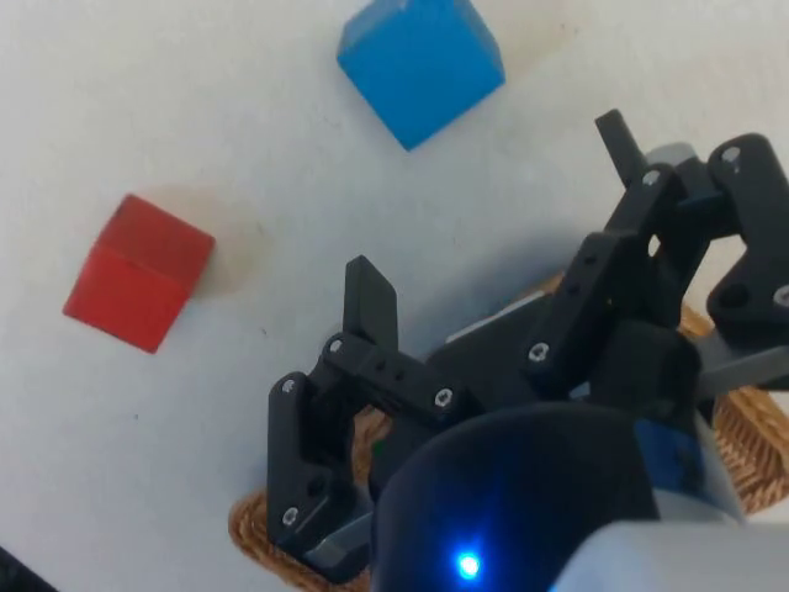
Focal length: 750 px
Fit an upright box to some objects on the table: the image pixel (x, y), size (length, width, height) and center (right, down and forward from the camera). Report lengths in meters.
- red cube: [134, 281], [0.049, 0.048, 0.050], [-0.127, -0.014, 0.384] m

